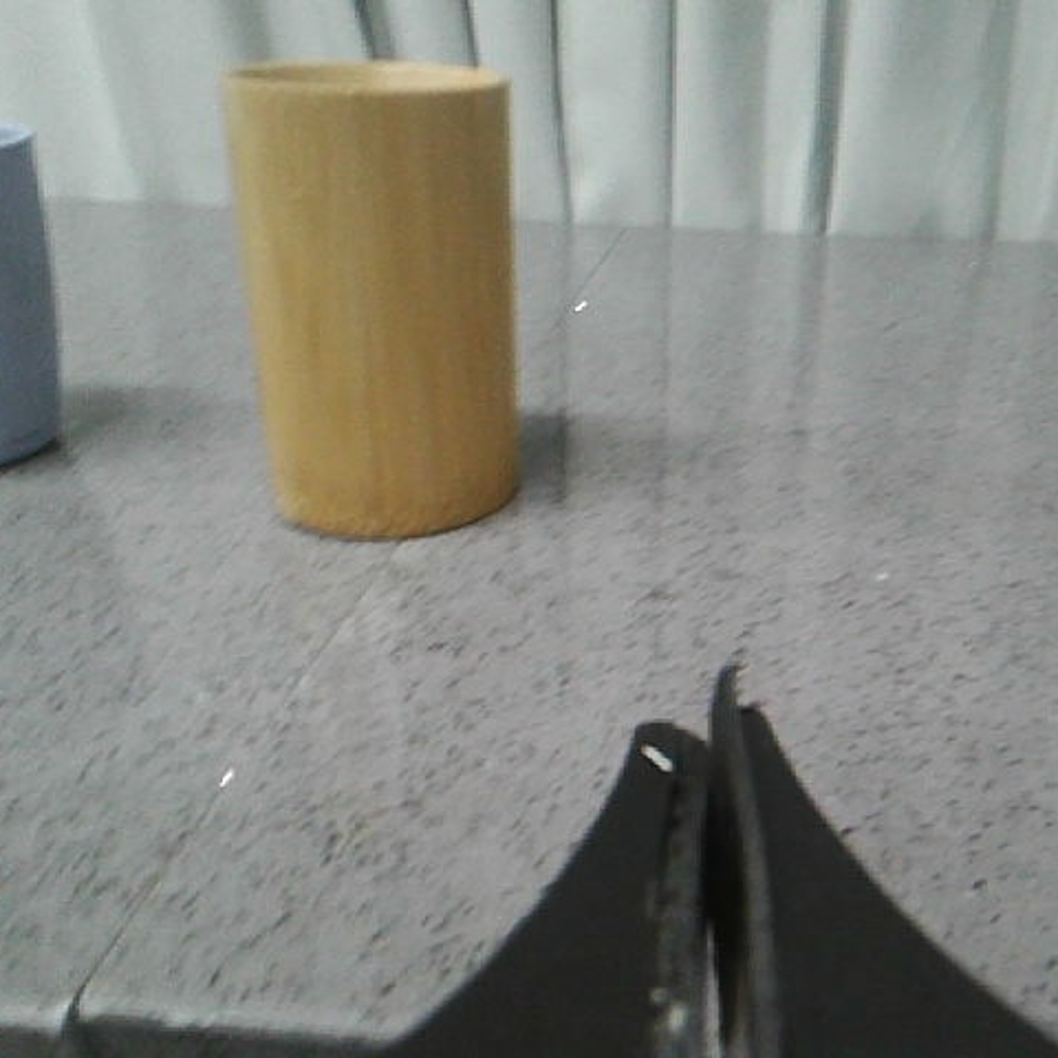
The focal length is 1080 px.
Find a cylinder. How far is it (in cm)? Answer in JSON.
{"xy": [373, 296], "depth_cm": 30.5}
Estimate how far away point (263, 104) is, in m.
0.29
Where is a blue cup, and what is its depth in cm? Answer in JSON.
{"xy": [18, 292], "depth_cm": 36.2}
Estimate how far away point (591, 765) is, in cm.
24.5
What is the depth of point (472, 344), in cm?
32.7
